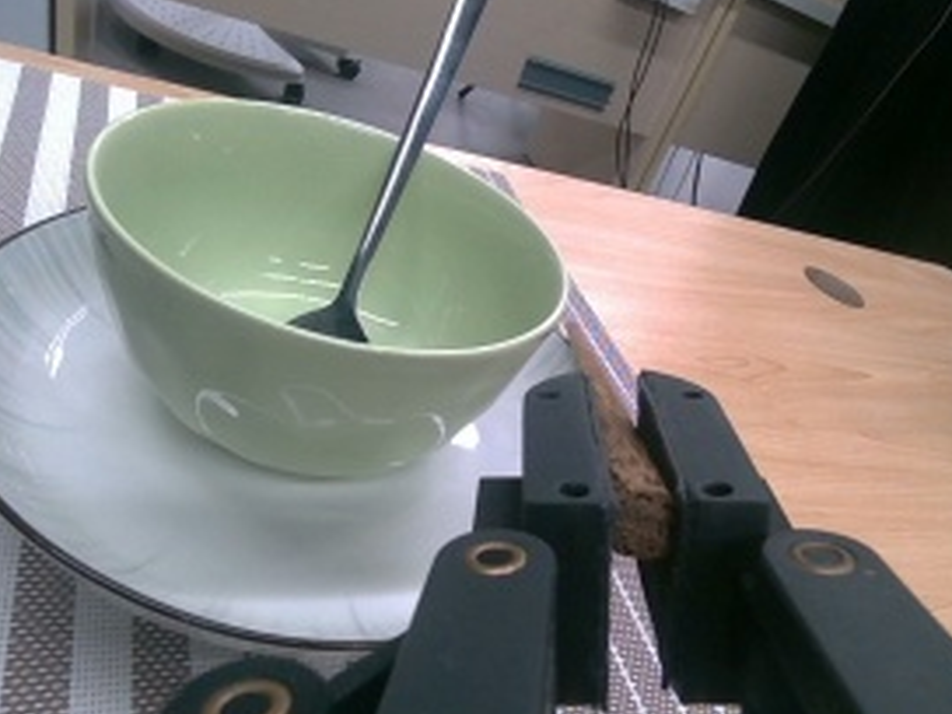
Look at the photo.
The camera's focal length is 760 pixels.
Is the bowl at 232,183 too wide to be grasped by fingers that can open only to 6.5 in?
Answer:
nope
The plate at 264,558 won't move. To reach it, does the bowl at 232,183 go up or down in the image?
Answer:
down
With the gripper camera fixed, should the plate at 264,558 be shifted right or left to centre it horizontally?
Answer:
right
